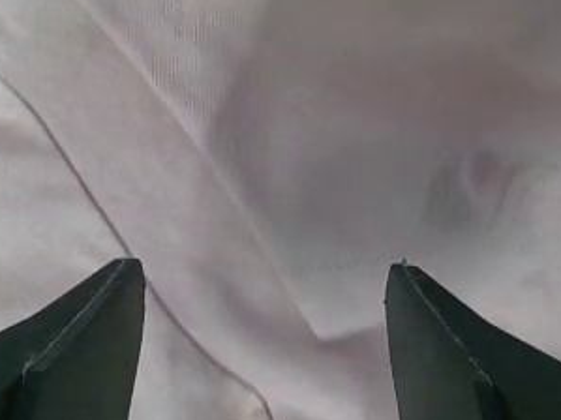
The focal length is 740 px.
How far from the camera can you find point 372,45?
0.512ft

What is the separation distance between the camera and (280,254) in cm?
18.7

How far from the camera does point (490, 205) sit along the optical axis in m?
0.17

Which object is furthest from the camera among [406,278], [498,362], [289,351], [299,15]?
[289,351]

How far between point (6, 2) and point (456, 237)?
12.1cm

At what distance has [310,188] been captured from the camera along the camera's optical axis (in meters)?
0.18

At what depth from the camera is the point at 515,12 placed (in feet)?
0.48

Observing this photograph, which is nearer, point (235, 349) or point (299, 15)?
point (299, 15)

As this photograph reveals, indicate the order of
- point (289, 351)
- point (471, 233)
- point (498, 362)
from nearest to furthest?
point (498, 362) < point (471, 233) < point (289, 351)

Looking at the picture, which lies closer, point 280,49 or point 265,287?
point 280,49

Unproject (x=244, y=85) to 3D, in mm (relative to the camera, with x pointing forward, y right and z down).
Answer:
(166, -8, -28)

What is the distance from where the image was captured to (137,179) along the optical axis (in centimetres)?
18.8

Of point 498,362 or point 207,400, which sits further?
point 207,400

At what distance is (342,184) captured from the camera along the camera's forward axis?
0.17m

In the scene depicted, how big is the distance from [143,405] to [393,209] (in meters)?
0.10

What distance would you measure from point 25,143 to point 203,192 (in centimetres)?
4.9

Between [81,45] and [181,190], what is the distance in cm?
4.3

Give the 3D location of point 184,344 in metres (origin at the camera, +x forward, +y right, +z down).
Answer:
(0.204, -0.027, 0.037)

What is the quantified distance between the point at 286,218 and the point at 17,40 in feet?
0.26

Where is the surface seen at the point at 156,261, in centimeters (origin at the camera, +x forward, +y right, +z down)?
(19.7, -3.3, 1.4)

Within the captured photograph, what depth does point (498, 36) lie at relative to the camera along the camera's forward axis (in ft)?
0.49

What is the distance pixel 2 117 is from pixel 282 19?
8.0cm

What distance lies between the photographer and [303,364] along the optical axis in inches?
7.85
